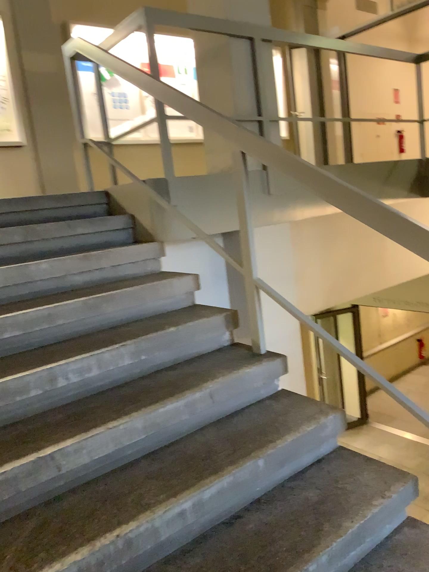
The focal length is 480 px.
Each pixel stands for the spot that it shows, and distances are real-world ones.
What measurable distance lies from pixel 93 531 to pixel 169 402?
1.64 ft

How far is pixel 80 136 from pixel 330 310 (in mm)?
2455

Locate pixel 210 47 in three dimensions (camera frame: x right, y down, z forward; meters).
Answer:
(-0.02, -1.45, 2.96)

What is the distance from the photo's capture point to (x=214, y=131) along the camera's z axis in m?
2.00

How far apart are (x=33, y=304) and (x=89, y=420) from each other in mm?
748

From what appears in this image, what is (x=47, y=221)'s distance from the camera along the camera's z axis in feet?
8.85

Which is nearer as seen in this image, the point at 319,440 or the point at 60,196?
the point at 319,440

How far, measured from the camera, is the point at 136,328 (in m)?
2.08

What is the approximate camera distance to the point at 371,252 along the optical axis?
14.7 feet

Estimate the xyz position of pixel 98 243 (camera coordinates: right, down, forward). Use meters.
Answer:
(-0.65, -0.20, 2.66)

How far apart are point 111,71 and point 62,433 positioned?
6.28 ft

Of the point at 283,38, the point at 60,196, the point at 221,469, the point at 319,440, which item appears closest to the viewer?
the point at 221,469

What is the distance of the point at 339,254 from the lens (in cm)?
424

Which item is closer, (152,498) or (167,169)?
(152,498)

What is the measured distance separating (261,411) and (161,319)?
641mm

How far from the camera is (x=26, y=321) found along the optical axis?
1.92 meters

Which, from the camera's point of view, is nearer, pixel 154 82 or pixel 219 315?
pixel 219 315

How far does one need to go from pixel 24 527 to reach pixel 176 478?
0.44 m

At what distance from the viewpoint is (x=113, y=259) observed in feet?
7.84

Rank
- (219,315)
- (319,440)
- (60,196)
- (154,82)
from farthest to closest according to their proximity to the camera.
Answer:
(60,196) → (154,82) → (219,315) → (319,440)

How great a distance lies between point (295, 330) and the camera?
3232 mm

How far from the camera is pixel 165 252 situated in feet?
9.96

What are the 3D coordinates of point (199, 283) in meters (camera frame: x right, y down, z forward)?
(-0.10, 0.03, 3.34)
